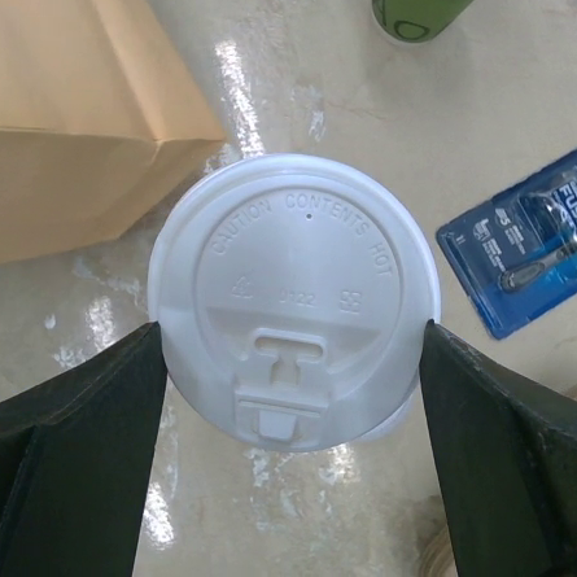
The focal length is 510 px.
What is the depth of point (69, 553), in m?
0.083
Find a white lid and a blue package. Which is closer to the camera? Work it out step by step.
White lid: pixel (293, 282), depth ≈ 14.2 cm
Blue package: pixel (541, 240), depth ≈ 41.5 cm
Compare the depths: 14.2 < 41.5
Closer: white lid
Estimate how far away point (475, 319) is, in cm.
41.0
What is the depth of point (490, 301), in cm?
41.0
